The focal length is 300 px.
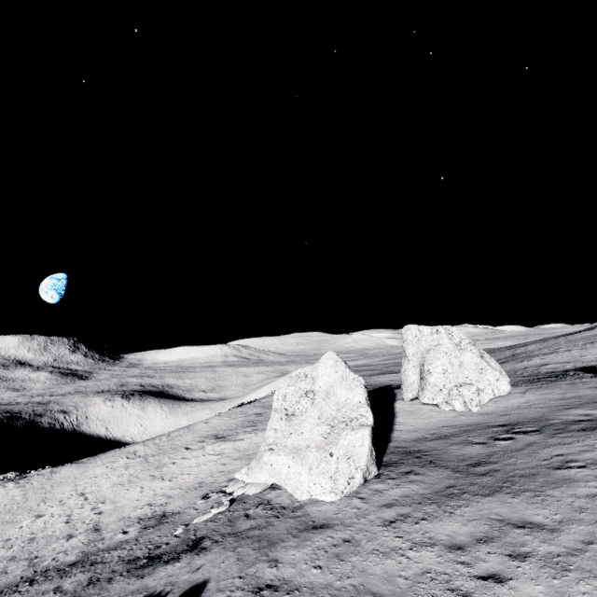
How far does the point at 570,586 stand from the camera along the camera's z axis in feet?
19.5

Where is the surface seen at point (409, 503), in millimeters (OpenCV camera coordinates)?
(3778, 6999, 10203)

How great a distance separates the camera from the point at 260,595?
7758 mm

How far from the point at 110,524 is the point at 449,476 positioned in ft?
69.6

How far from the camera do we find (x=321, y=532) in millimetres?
9883

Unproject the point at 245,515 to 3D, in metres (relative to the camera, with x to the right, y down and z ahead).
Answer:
(-2.34, 9.64, 13.27)

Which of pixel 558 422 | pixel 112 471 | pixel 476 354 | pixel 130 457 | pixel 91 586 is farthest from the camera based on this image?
pixel 130 457

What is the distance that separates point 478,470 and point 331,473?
5537 mm

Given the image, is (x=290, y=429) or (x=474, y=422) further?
(x=474, y=422)

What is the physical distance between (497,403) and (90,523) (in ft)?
95.6

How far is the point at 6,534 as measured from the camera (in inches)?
943

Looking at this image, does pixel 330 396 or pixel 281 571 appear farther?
pixel 330 396

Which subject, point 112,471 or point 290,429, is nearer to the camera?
point 290,429

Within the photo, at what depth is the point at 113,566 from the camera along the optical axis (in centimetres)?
1312

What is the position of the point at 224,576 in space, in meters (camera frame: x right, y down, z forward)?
(-2.24, 8.39, 9.02)

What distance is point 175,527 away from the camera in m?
14.9

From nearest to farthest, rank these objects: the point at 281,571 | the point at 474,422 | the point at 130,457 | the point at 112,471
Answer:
the point at 281,571 < the point at 474,422 < the point at 112,471 < the point at 130,457

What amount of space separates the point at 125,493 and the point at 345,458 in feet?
74.6

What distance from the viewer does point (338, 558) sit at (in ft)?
27.8

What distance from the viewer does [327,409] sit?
15773 mm

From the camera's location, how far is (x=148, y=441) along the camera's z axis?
39906mm

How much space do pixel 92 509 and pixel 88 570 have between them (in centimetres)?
1292

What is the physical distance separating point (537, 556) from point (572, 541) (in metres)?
0.93
